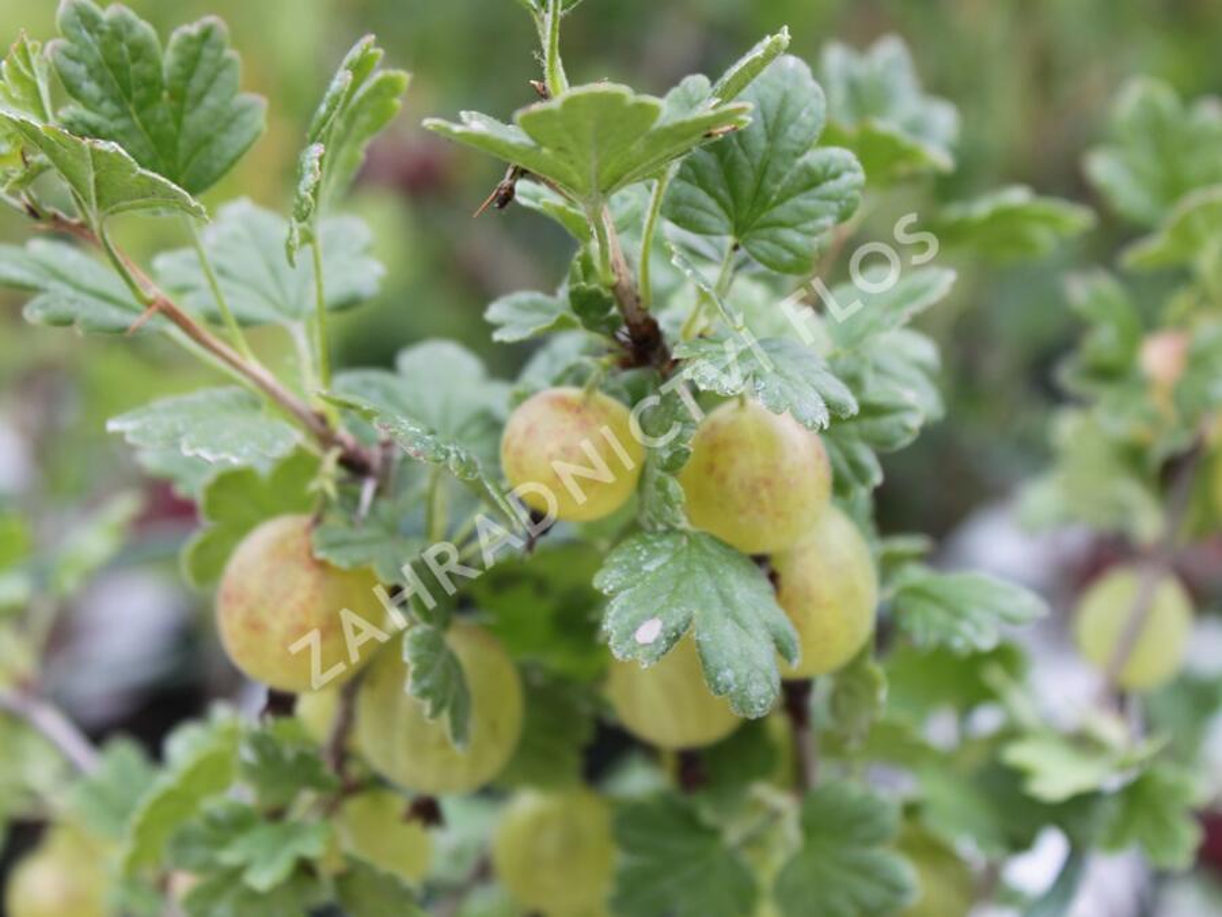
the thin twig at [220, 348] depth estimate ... 224 millimetres
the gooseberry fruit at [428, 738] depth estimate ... 235 millimetres
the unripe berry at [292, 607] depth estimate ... 225 millimetres
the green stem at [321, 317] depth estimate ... 227 millimetres
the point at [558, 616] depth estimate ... 255 millimetres
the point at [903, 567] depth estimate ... 251 millimetres
